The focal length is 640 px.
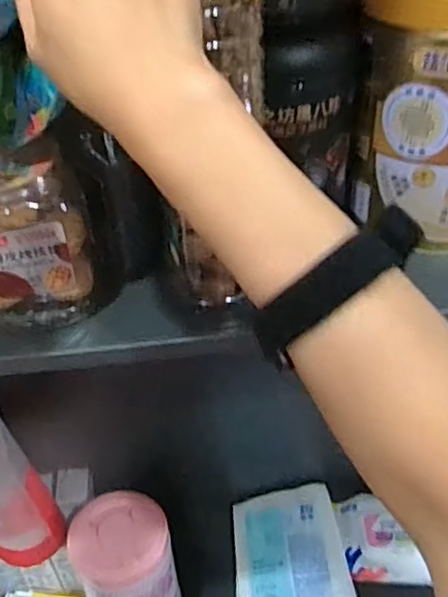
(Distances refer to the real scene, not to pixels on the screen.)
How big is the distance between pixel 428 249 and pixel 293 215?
9.65 inches

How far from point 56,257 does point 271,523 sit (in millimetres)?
531

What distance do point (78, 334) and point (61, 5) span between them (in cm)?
22.8

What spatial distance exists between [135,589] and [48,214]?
41.3 cm

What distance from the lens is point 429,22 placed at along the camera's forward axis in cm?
39.4

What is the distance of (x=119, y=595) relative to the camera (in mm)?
631

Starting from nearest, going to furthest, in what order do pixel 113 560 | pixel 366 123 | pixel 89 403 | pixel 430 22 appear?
1. pixel 430 22
2. pixel 366 123
3. pixel 113 560
4. pixel 89 403

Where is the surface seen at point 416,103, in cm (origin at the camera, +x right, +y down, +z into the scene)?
(12.1, -12.3, 42.1)

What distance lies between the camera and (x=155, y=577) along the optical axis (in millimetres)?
647

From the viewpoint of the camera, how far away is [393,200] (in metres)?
0.468

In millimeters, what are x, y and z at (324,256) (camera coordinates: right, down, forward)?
(40, -17, 264)

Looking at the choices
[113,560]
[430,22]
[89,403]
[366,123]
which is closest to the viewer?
[430,22]

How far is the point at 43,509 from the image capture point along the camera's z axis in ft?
2.091

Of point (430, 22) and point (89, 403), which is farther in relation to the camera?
point (89, 403)

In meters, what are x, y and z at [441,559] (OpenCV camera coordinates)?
(0.087, 0.105, 0.264)

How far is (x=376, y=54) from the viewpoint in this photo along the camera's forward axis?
16.85 inches

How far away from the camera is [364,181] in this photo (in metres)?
0.480

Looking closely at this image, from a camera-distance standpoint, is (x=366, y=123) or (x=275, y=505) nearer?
(x=366, y=123)

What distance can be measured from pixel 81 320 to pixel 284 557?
47.0 centimetres

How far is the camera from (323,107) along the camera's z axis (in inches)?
16.95

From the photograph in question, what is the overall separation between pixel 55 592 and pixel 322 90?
2.078ft

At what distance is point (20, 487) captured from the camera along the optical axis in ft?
1.911

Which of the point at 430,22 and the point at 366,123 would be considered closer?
the point at 430,22
